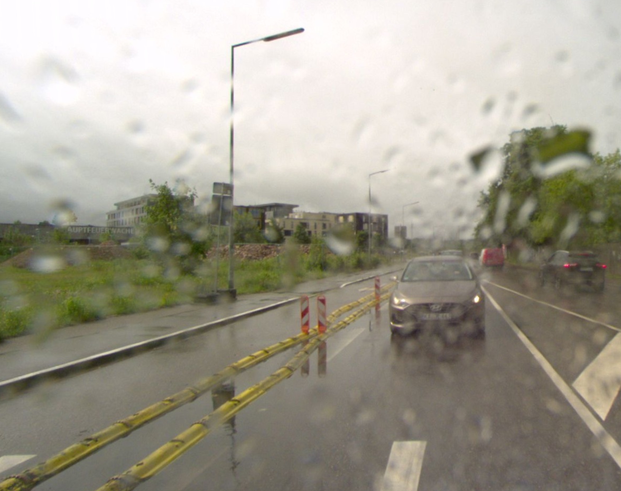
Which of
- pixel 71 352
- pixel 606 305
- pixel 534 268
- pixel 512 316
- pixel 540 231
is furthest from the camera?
pixel 534 268

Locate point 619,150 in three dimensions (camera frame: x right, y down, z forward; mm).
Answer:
(21651, -6847, 29642)

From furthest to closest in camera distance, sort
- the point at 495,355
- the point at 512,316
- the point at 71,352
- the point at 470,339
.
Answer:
the point at 512,316 → the point at 71,352 → the point at 470,339 → the point at 495,355

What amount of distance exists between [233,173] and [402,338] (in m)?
10.6

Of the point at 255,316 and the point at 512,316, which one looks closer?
the point at 512,316

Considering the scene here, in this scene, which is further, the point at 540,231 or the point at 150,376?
the point at 540,231

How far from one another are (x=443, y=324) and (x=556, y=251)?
107 ft

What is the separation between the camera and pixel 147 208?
27.9 m

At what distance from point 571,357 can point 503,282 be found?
17422mm

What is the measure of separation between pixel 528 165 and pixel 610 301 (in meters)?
28.7

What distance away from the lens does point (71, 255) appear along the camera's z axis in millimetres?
55666

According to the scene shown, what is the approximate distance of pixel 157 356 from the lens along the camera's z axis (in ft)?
30.1

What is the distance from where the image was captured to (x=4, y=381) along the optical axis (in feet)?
24.3

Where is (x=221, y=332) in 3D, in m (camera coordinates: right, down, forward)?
(-1.71, 1.89, 11.39)

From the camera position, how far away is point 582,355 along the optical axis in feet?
21.6

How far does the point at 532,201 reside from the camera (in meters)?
35.7

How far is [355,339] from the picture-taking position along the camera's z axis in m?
9.39

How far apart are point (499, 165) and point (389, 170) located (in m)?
16.4

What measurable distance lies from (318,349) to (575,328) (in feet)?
17.6

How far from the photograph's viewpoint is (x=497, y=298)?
1523cm

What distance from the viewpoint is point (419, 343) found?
8.69 metres

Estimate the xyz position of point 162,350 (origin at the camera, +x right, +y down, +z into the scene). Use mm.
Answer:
(-2379, 1859, 9519)

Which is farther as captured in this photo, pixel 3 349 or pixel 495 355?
pixel 3 349
